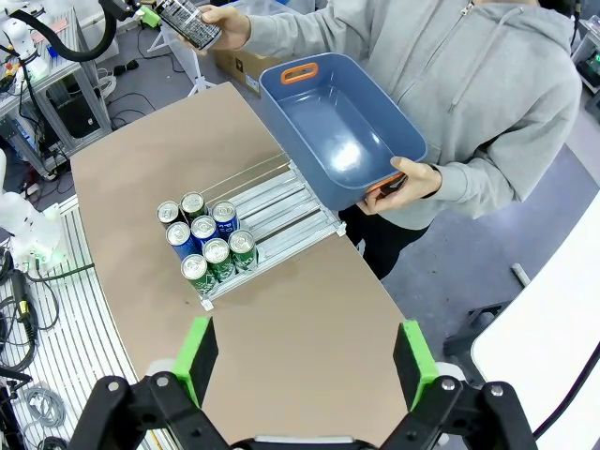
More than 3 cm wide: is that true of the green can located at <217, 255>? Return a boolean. True
